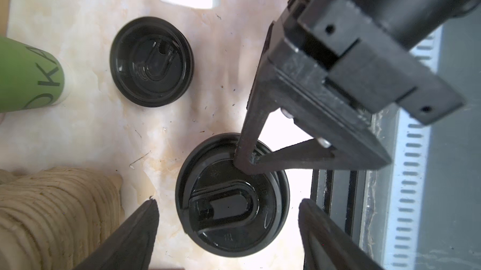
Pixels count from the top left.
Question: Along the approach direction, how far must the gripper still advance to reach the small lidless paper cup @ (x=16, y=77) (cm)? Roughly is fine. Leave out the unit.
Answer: 10

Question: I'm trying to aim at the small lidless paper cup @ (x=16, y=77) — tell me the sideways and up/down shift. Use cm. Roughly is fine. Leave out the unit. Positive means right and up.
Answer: -20, +4

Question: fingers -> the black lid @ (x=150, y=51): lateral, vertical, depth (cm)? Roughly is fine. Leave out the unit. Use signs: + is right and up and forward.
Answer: -9, +5, +16

